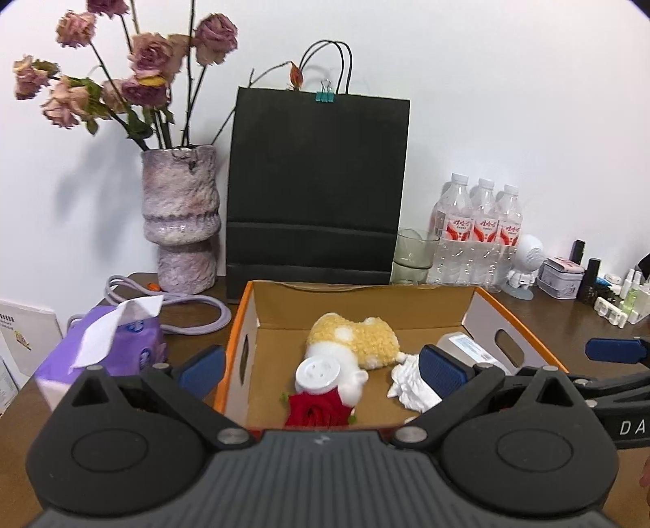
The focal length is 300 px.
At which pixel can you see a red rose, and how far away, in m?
(319, 410), 0.237 m

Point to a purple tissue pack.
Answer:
(113, 353)

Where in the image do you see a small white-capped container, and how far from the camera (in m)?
(318,372), 0.267 m

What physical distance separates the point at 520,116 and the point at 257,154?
0.54 m

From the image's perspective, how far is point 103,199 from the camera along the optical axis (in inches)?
19.74

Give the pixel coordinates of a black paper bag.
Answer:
[317,187]

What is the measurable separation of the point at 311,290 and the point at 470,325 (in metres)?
0.25

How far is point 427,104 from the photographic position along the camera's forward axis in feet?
1.55

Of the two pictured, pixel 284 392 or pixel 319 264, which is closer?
pixel 284 392

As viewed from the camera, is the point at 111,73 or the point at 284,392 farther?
the point at 111,73

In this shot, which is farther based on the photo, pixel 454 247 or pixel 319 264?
pixel 454 247

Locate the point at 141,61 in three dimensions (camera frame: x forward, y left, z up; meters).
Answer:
(0.239, 0.209, 0.244)

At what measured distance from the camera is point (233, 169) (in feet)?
1.30

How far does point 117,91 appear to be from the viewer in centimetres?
31.2

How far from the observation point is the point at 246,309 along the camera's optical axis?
12.96 inches

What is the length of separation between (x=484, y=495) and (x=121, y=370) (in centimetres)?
27.3

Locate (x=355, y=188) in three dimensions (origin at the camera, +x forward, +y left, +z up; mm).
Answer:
(419, -47, 121)

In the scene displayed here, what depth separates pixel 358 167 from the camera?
16.10 inches

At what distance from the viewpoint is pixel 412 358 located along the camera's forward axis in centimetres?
31.7

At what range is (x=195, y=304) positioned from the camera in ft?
1.46

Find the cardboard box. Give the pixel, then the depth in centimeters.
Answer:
(504, 320), 34.4 centimeters

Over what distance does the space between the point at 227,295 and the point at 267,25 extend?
0.48 metres
